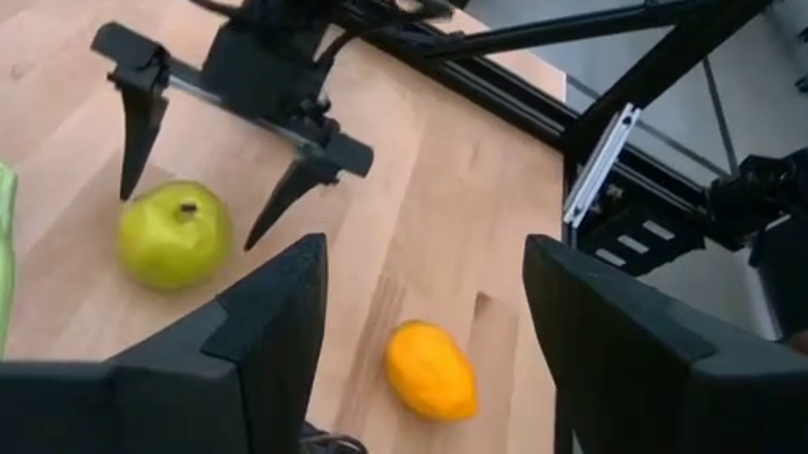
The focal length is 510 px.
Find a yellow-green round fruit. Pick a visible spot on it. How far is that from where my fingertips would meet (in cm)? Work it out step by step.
Where the fingertips would meet: pixel (424, 264), depth: about 11.0 cm
Yellow-green round fruit: pixel (174, 234), depth: about 31.9 cm
Ahead = object depth - fingertip depth = 31.9 - 11.0 = 20.9 cm
Right of the fingertips: about -13.7 cm
Down from the fingertips: about 1.9 cm
Straight-line distance = sqrt(ahead^2 + right^2 + down^2) = sqrt(20.9^2 + (-13.7)^2 + 1.9^2) = 25.1 cm
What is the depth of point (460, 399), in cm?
35.5
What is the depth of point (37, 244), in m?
0.339
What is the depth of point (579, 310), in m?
0.082
